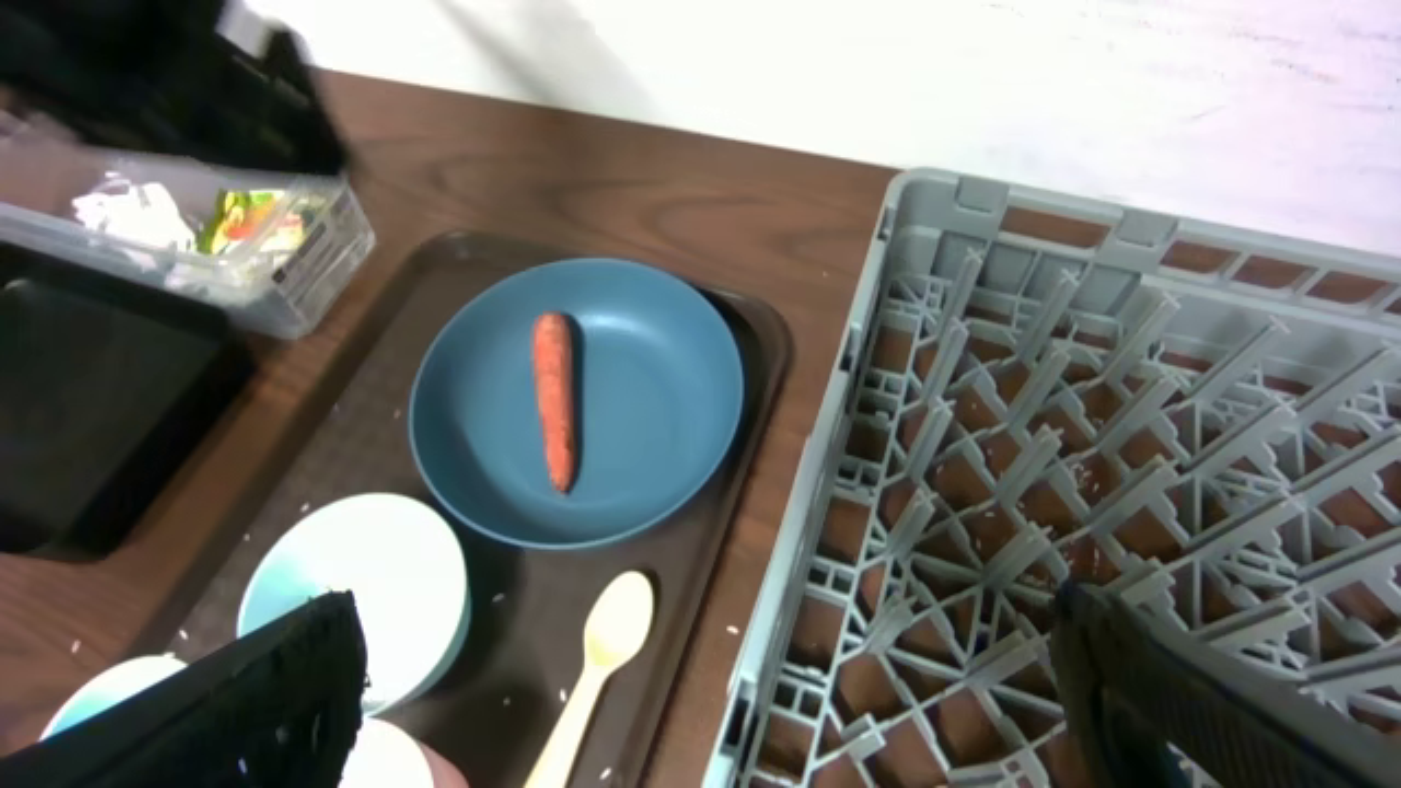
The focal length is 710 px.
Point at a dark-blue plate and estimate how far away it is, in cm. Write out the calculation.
Position in the image: (660, 373)
Edges: (412, 403), (740, 403)
Apparent size = 740 − 412 = 328 px
Physical size ≈ 20.2 cm
Distance from the camera = focal length × physical size / apparent size = 710 × 20.2 / 328 = 43.7 cm
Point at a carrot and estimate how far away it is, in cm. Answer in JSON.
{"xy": [552, 349], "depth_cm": 47.4}
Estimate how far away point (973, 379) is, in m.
0.456
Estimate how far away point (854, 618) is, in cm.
38.3
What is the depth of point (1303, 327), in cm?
42.1
